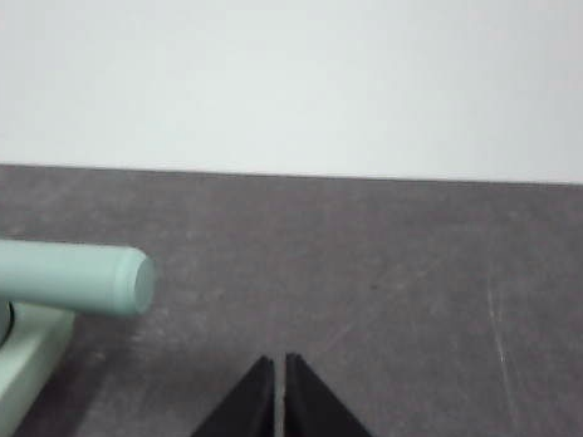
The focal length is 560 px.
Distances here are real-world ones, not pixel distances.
- range the spot at pixel column 427, row 34 to the spot at pixel column 359, row 53: 3.2 inches
- proximity winner the spot at pixel column 185, row 239 vs the spot at pixel column 525, row 39: The spot at pixel column 185, row 239
- the spot at pixel column 140, row 183 camera depth: 27.2 inches
- Distance (the spot at pixel column 525, row 39, the spot at pixel column 140, row 183): 19.2 inches
